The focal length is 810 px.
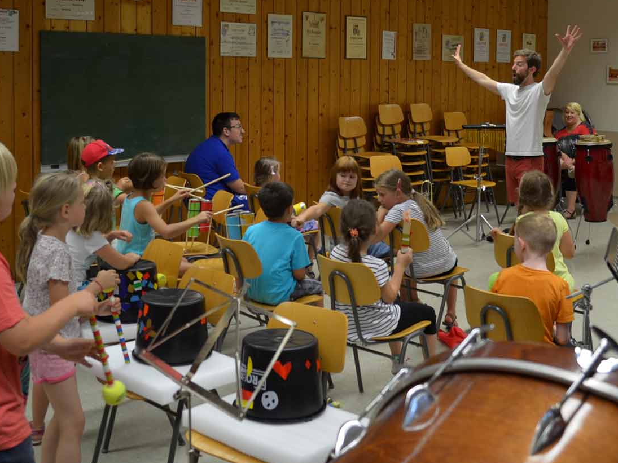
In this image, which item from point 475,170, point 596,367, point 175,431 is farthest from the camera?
point 475,170

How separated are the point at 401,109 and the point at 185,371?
7.02 m

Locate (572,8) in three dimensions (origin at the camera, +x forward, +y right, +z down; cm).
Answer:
(1087, 353, -299)

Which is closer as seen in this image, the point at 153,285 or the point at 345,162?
the point at 153,285

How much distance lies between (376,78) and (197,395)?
7.41 metres

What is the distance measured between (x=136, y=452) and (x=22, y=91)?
3976 millimetres

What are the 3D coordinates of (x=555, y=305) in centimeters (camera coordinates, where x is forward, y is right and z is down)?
(328, 100, 30)

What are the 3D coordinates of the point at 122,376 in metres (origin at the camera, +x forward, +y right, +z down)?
(2.73, -0.63, 0.49)

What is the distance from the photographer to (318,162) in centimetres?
867

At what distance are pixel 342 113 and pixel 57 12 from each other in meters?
3.29

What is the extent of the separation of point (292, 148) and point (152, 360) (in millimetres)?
6371

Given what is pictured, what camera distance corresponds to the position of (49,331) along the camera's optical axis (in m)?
1.76

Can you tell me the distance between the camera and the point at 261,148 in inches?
319

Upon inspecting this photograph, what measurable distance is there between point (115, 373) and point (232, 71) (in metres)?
5.38

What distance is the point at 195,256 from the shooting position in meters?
5.17

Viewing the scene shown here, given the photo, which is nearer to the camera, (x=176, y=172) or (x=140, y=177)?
(x=140, y=177)

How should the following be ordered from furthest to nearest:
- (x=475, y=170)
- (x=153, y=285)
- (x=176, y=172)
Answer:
(x=475, y=170), (x=176, y=172), (x=153, y=285)

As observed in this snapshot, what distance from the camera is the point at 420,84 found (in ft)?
31.3

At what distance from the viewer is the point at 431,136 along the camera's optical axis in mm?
9307

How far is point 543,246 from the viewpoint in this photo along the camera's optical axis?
3315mm

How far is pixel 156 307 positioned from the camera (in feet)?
9.37

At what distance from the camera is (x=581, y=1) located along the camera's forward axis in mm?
10773

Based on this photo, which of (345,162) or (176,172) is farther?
(176,172)
